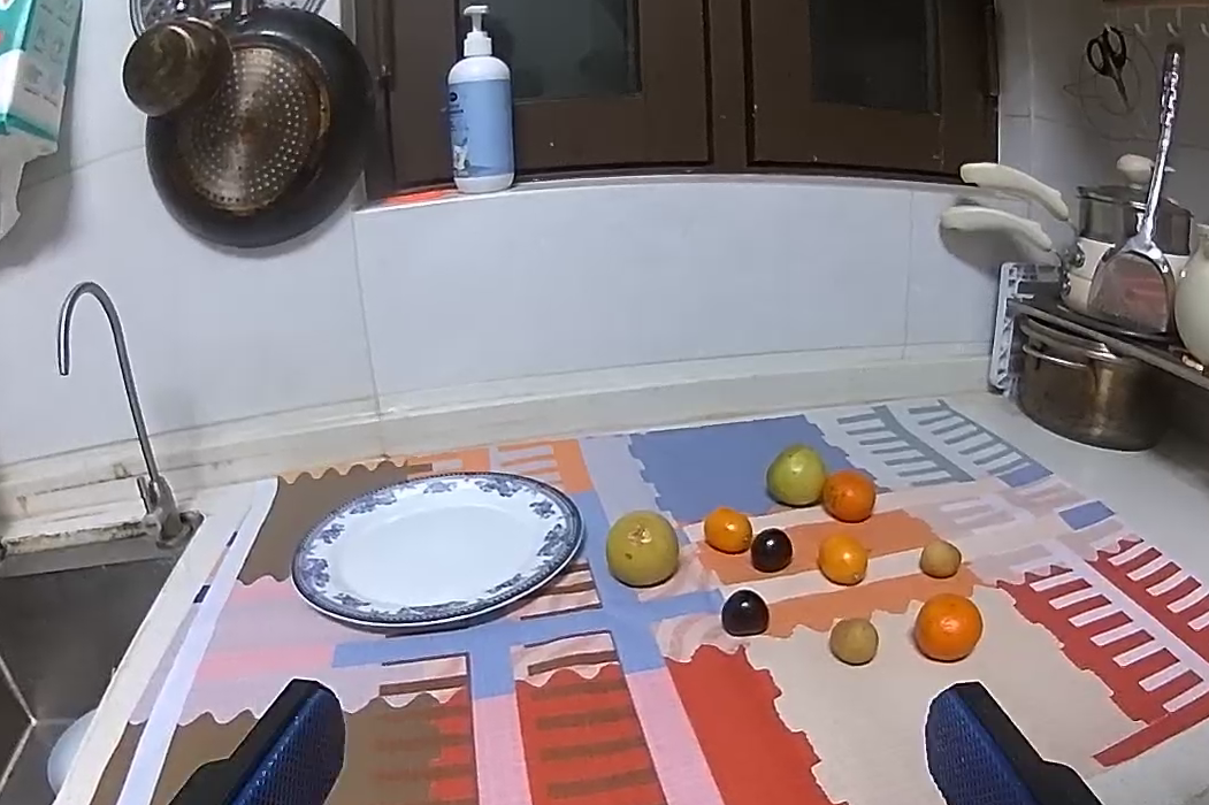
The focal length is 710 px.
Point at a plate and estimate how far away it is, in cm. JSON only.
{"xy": [448, 547], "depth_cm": 50.8}
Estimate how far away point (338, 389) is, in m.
0.647
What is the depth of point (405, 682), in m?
0.379
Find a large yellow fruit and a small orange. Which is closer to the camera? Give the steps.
Large yellow fruit: pixel (640, 547), depth ~ 44.4 cm
Small orange: pixel (946, 630), depth ~ 36.6 cm
Compare the depths: 36.6 < 44.4
Closer to the camera: small orange
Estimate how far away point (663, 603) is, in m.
0.443
